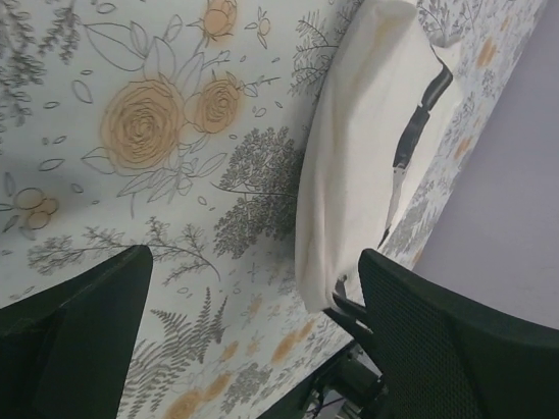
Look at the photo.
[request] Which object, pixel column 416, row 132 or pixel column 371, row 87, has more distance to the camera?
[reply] Comparing pixel column 416, row 132 with pixel column 371, row 87, the object at greater depth is pixel column 416, row 132.
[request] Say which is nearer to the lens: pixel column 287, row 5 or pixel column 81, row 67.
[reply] Measured from the camera, the closer of pixel column 287, row 5 and pixel column 81, row 67 is pixel column 81, row 67.
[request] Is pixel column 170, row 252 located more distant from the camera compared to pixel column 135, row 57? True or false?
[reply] True
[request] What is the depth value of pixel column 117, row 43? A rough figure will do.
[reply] Pixel column 117, row 43 lies at roughly 0.14 metres from the camera.
